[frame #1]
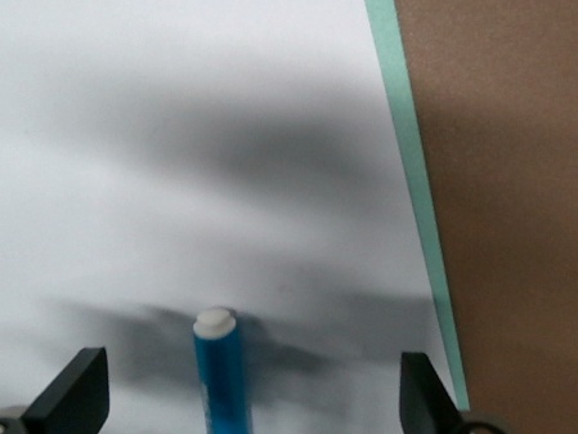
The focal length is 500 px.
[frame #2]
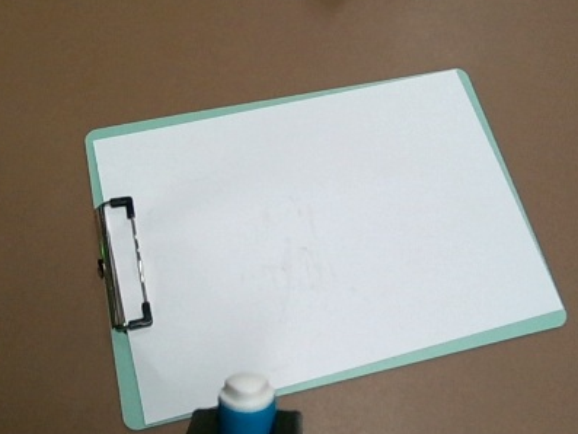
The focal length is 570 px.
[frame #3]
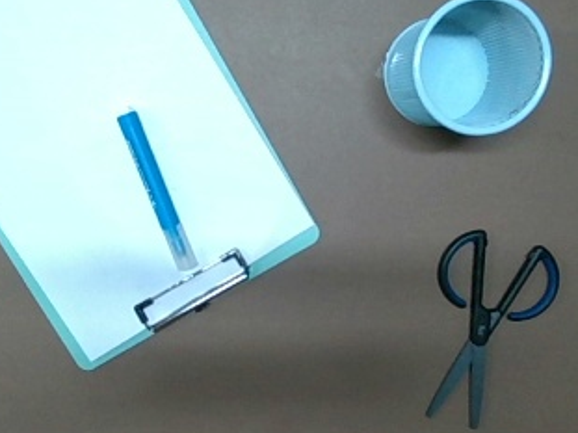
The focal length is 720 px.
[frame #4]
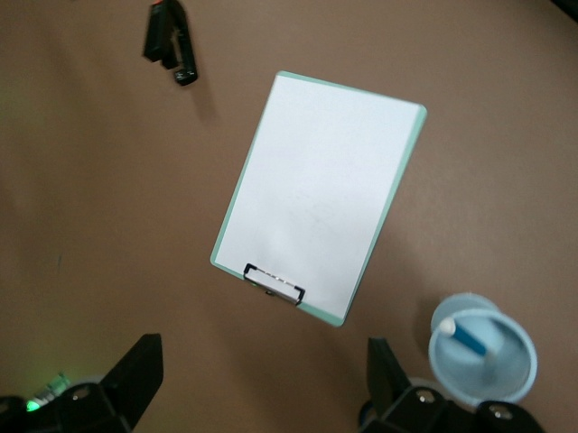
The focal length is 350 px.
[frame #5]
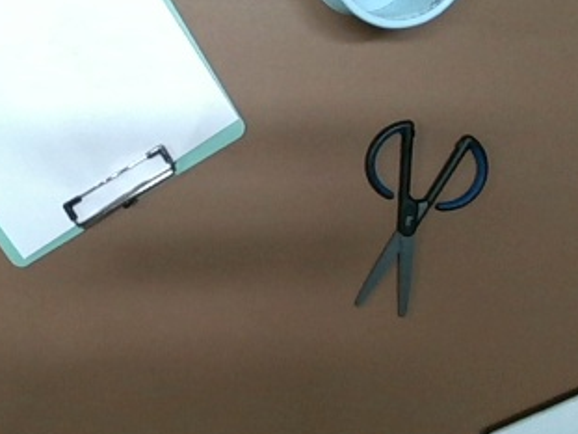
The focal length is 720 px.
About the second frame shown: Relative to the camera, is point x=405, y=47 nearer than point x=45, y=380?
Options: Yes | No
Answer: No
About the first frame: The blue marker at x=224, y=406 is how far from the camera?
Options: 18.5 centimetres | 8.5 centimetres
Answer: 18.5 centimetres
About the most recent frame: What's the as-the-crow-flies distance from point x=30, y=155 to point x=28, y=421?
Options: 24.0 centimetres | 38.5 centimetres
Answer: 24.0 centimetres
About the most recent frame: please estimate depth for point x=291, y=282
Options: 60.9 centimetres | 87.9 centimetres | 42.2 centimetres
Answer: 60.9 centimetres
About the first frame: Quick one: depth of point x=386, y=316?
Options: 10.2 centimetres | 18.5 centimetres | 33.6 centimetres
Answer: 18.5 centimetres
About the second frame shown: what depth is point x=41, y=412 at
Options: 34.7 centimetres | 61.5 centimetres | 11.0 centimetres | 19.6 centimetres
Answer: 34.7 centimetres
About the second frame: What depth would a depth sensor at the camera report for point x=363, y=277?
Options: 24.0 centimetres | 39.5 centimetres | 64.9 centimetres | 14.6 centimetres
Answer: 39.5 centimetres
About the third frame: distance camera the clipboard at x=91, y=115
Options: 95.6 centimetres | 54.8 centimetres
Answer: 54.8 centimetres
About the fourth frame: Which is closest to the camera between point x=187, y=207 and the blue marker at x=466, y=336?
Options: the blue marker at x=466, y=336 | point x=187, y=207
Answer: the blue marker at x=466, y=336
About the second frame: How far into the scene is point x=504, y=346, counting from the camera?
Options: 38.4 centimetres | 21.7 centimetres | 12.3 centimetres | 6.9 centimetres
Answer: 38.4 centimetres
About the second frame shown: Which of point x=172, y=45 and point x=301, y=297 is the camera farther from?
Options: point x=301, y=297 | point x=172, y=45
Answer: point x=172, y=45
